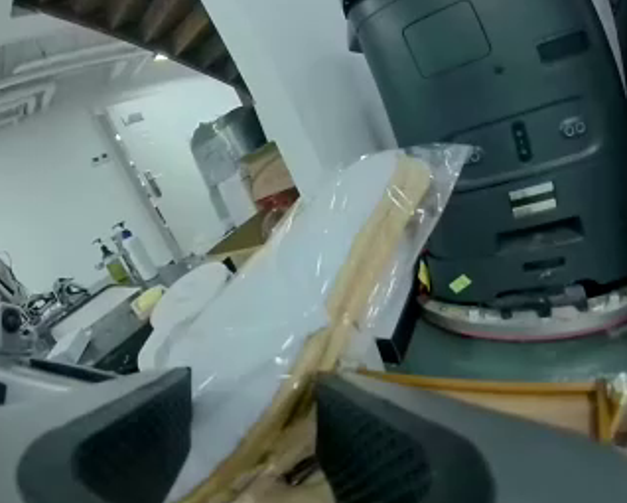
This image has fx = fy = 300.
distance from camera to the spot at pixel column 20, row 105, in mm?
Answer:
1780 mm
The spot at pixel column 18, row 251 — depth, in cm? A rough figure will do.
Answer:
188 cm
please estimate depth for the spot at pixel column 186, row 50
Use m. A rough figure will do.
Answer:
1.93 m
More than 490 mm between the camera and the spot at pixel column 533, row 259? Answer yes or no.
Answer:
Yes
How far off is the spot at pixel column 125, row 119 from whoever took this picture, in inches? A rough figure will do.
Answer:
108 in
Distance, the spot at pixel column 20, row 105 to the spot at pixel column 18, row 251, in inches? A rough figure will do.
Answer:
56 in
